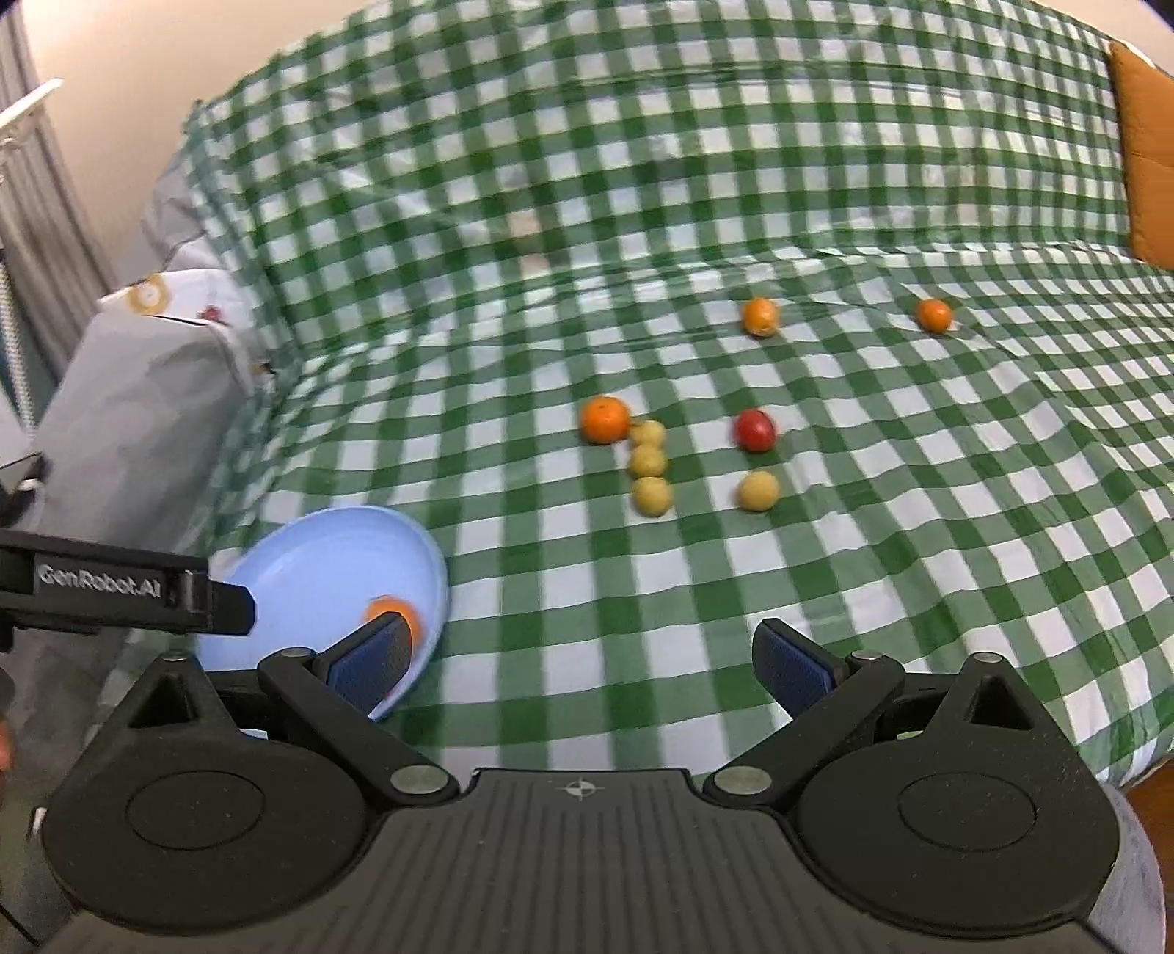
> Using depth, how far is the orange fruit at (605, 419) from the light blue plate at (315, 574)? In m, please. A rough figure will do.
0.25 m
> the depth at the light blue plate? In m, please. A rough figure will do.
0.38 m
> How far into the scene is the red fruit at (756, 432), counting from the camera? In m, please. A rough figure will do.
0.39 m
